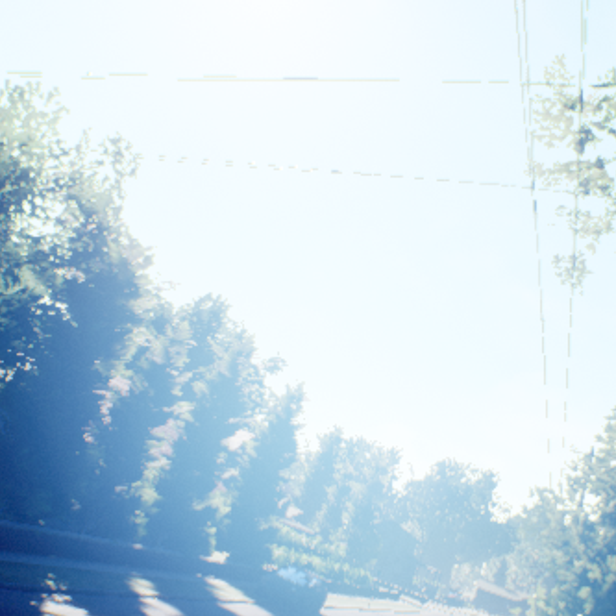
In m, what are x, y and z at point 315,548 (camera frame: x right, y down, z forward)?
(0.75, 19.09, 45.43)

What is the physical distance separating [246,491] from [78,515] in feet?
36.6

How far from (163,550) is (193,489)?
2.88 metres

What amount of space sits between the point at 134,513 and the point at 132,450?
7.76 feet

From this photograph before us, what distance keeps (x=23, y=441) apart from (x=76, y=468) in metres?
1.84

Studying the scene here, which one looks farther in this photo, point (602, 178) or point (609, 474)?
point (602, 178)

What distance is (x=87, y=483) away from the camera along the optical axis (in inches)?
794

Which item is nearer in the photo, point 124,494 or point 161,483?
point 124,494

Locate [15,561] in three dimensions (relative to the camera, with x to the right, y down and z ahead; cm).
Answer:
(-774, 690, 1638)

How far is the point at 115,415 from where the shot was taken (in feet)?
74.7

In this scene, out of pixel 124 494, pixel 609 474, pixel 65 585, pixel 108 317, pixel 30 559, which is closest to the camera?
pixel 609 474

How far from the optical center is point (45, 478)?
63.3 ft

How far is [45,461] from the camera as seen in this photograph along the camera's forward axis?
1928 centimetres

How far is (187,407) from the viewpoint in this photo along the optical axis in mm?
24791

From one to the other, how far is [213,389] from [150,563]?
800cm

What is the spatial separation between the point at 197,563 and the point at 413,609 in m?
31.6

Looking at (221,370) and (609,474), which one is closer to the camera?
(609,474)

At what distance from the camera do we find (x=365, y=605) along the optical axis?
1478 inches

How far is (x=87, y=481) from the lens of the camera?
66.2 feet

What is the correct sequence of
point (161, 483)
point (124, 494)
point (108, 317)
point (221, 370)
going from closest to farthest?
point (108, 317) < point (124, 494) < point (161, 483) < point (221, 370)

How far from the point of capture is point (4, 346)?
951 inches

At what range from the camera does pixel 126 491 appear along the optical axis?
23.4 m

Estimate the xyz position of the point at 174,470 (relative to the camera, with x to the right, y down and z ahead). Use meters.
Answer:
(-5.61, 7.17, 25.91)
